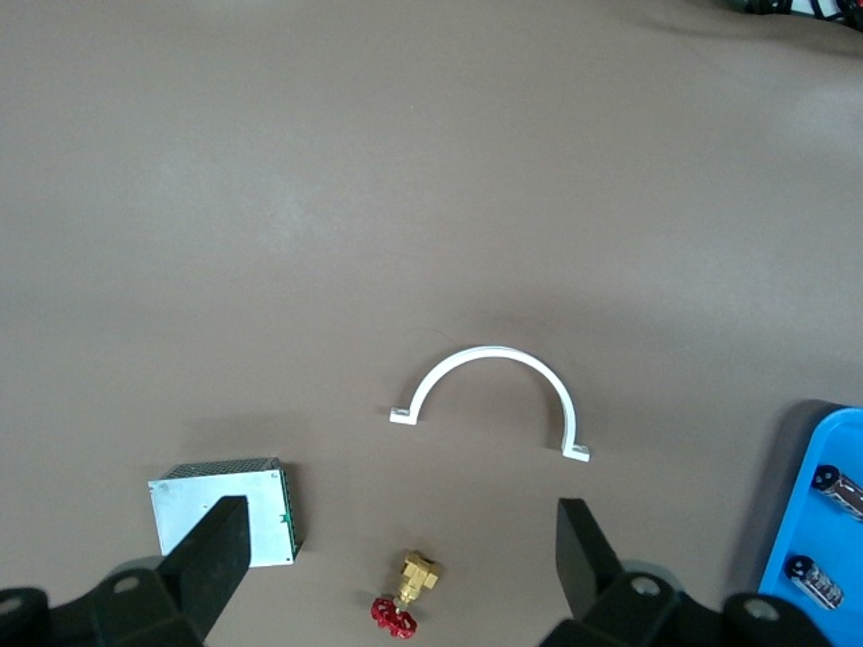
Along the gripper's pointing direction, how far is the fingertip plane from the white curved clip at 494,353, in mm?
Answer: 336 millimeters.
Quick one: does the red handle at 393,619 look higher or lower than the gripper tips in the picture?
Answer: Lower.
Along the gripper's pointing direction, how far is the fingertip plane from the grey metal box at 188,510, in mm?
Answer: 329 millimeters.
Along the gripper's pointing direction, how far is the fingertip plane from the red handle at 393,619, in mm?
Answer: 338 millimeters.
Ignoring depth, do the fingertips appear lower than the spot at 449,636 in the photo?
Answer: No.
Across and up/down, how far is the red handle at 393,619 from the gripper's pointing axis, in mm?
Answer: Left by 33 millimeters / down by 261 millimeters.
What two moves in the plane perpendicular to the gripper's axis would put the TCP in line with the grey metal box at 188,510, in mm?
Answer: Left by 231 millimeters / down by 143 millimeters.
